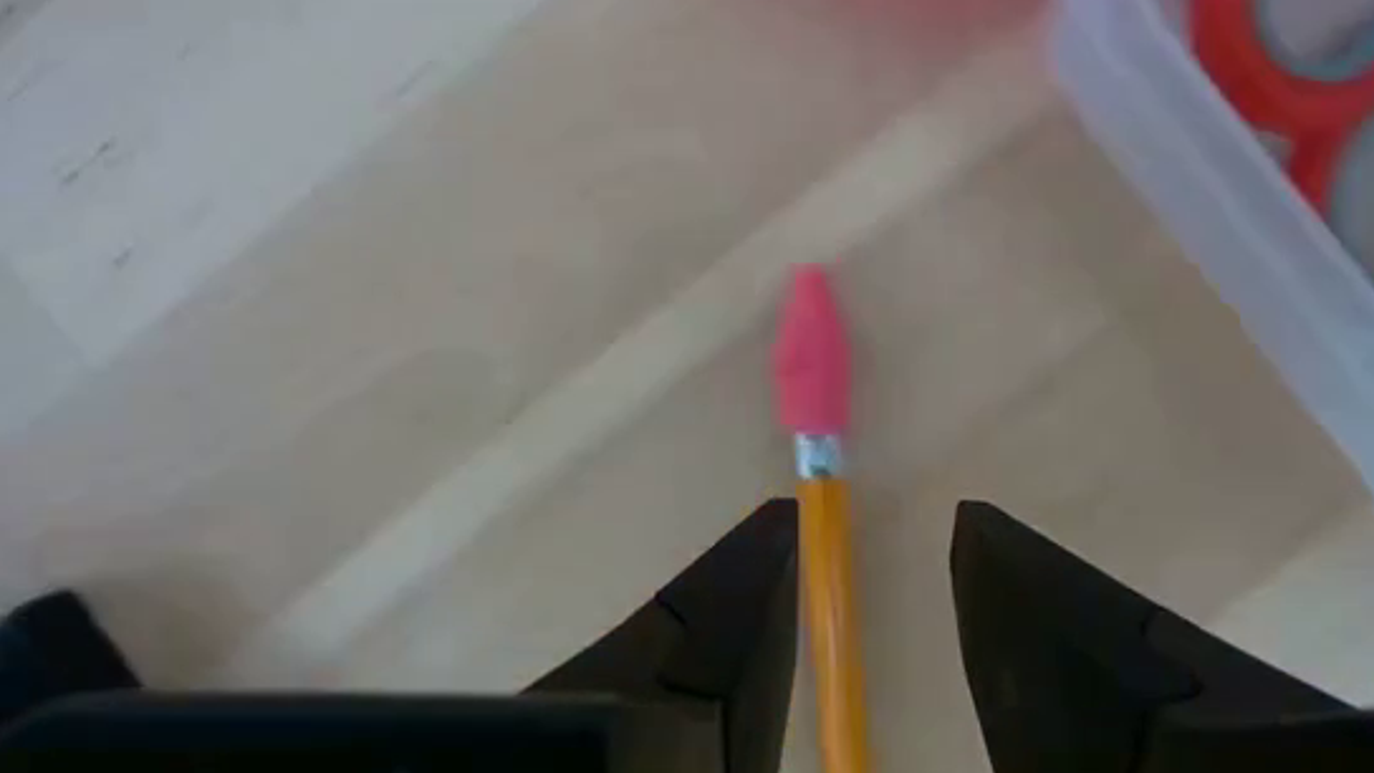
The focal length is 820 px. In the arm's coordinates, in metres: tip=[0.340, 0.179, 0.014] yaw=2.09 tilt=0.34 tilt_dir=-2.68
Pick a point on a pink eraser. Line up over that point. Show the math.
Pink eraser: at (814, 377)
Where the gripper would land: (864, 519)
Offset right in the image ~ -0.008 m
Offset up in the image ~ 0.022 m
Image right, in the arm's axes = (cos(yaw), sin(yaw)) = (cos(2.09), sin(2.09)) = (-0.496, 0.868)
Image up, in the arm's axes = (-sin(yaw), cos(yaw)) = (-0.868, -0.496)
Move = offset right * image right + offset up * image up = -0.008 * (-0.496, 0.868) + 0.022 * (-0.868, -0.496) = (-0.015, -0.018) m
New position = tip + move = (0.340, 0.179) + (-0.015, -0.018) = (0.325, 0.161) m
Distance to move = sqrt((-0.015)**2 + (-0.018)**2) = 0.023 m
Lined up before moving (within 0.02 m)? 0.023 >= 0.02, so no
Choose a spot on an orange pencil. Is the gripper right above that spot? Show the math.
Orange pencil: at (827, 622)
Where the gripper would land: (864, 519)
Offset right in the image ~ -0.005 m
Offset up in the image ~ -0.015 m
Image right, in the arm's axes = (cos(yaw), sin(yaw)) = (cos(2.09), sin(2.09)) = (-0.496, 0.868)
Image up, in the arm's axes = (-sin(yaw), cos(yaw)) = (-0.868, -0.496)
Move = offset right * image right + offset up * image up = -0.005 * (-0.496, 0.868) + (-0.015) * (-0.868, -0.496) = (0.015, 0.003) m
New position = tip + move = (0.340, 0.179) + (0.015, 0.003) = (0.355, 0.182) m
Distance to move = sqrt(0.015**2 + 0.003**2) = 0.015 m
Lined up (within 0.02 m)? 0.015 < 0.02, so yes
